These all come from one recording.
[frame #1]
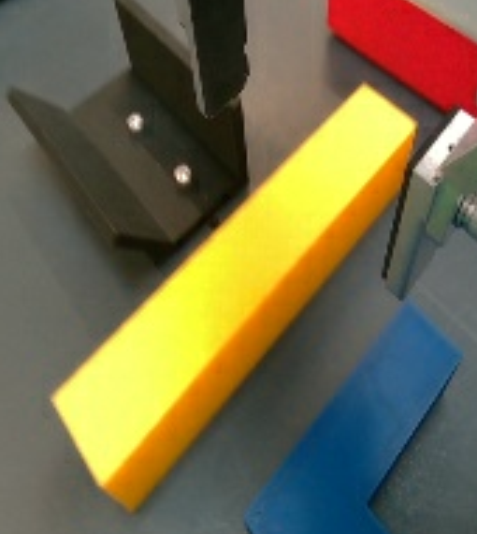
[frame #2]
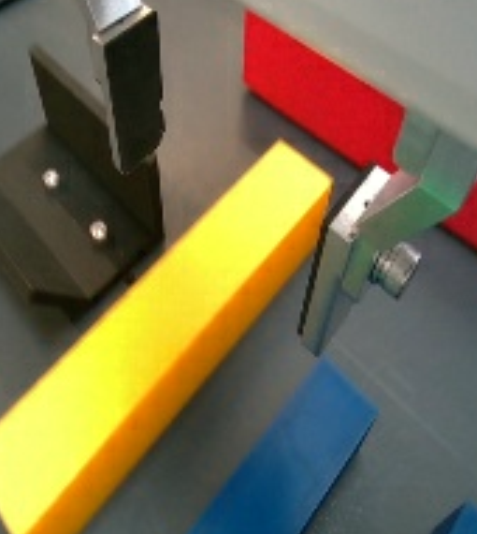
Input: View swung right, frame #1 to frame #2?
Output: Yes
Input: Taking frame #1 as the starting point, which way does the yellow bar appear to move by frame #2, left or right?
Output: Left
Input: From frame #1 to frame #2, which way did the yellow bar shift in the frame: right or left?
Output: Left
